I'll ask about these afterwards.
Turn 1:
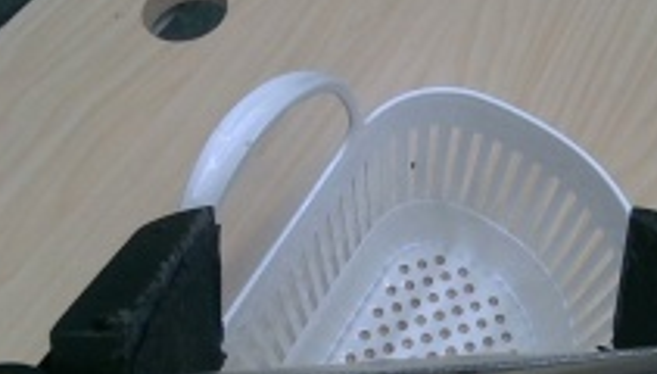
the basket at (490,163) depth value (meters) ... 0.254
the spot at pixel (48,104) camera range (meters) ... 0.369
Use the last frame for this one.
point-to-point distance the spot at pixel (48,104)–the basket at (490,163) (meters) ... 0.243
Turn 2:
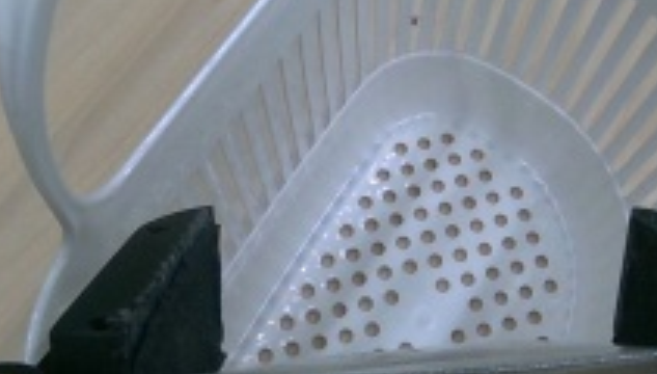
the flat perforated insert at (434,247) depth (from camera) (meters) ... 0.220
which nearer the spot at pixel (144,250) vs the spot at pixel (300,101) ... spot at pixel (144,250)
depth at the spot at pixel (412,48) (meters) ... 0.213
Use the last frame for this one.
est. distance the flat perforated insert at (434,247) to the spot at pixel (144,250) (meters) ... 0.144
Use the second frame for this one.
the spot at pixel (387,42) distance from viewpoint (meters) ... 0.204
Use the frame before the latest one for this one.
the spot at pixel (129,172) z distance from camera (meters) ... 0.344
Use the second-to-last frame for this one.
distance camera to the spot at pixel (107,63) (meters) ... 0.381
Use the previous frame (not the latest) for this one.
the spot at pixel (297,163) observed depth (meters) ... 0.343
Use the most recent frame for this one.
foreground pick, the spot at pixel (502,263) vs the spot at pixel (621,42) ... spot at pixel (621,42)
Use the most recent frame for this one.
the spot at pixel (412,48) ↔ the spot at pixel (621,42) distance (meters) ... 0.064
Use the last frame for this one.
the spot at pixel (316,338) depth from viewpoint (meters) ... 0.210
